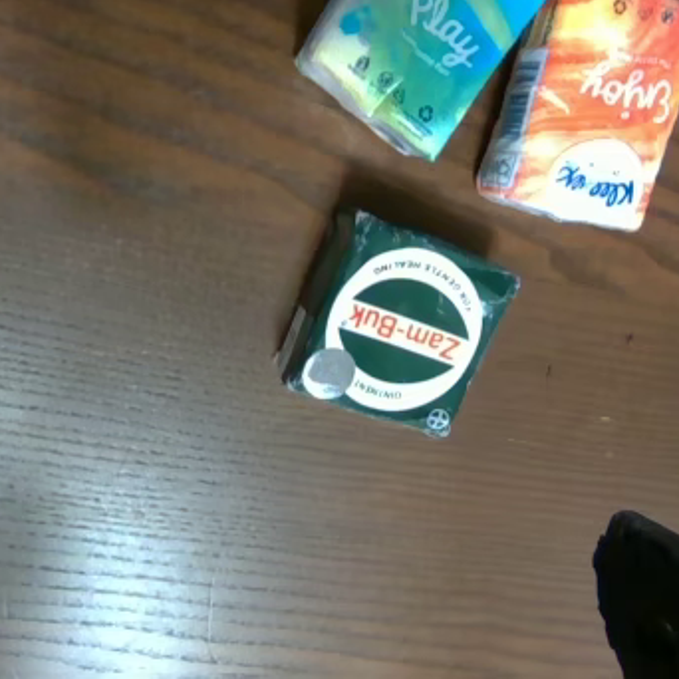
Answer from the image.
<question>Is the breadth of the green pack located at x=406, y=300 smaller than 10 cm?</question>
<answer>yes</answer>
